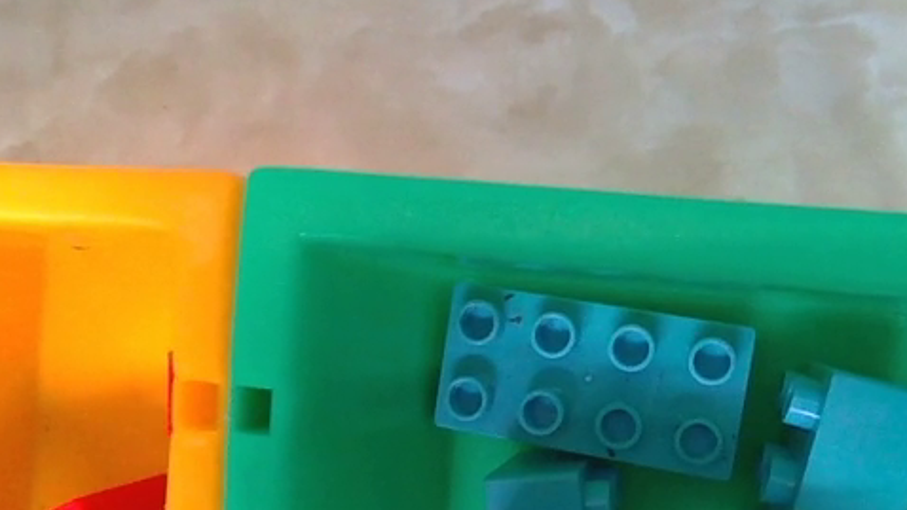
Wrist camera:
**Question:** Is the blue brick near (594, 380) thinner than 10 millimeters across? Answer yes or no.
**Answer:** No.

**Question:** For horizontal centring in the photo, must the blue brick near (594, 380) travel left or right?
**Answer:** Left.

